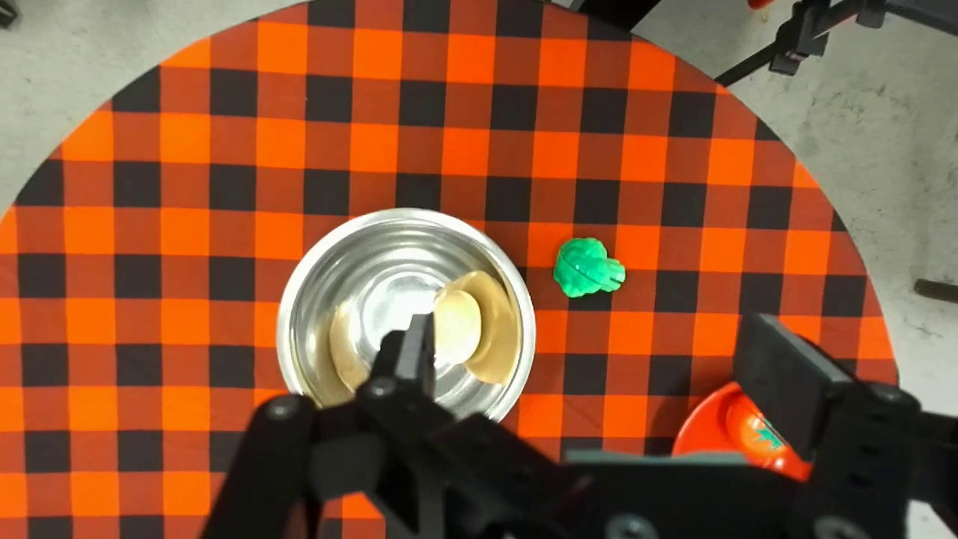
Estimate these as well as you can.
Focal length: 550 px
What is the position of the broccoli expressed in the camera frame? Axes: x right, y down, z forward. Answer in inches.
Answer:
(3.7, -0.1, 18.6)
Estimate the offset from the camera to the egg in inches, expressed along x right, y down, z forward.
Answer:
(-0.7, 1.9, 18.4)
